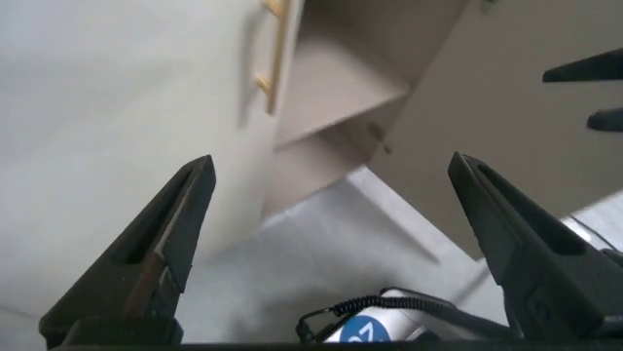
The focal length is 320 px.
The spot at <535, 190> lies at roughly 60.8 centimeters from the camera.
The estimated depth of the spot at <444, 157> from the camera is 72.8 centimeters.
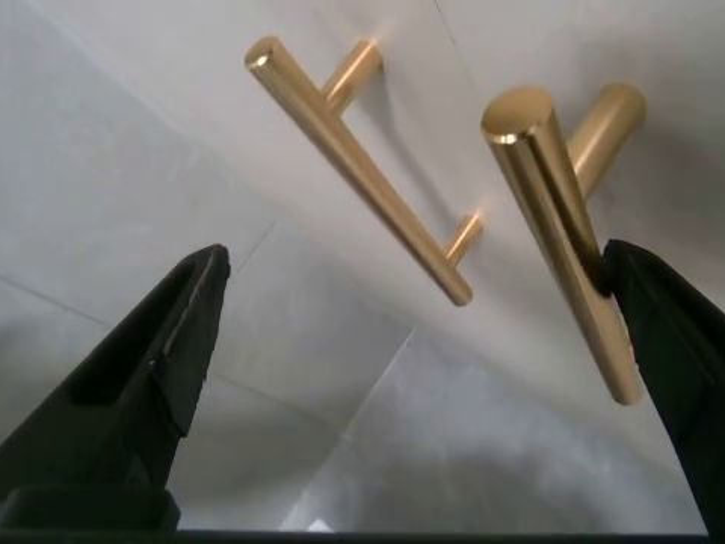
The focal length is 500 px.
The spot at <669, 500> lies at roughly 57.3 centimeters from the camera.
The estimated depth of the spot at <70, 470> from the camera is 6.8 centimeters.
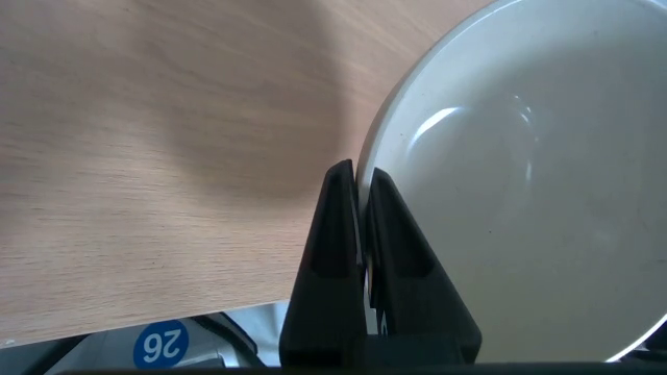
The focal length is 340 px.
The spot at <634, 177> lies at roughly 17.2 centimeters from the camera.
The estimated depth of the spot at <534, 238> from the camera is 18.7 centimeters.
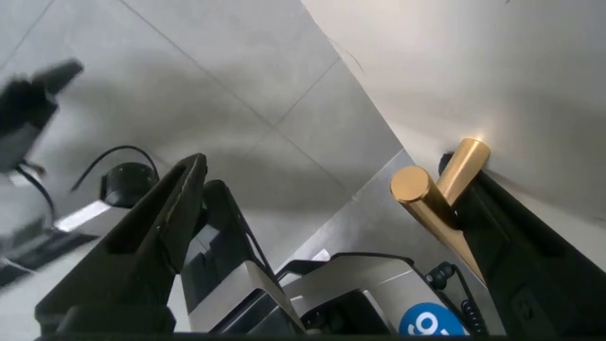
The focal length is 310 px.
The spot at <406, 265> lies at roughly 57.6 centimeters from the camera.
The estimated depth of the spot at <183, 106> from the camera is 60.0 centimeters.
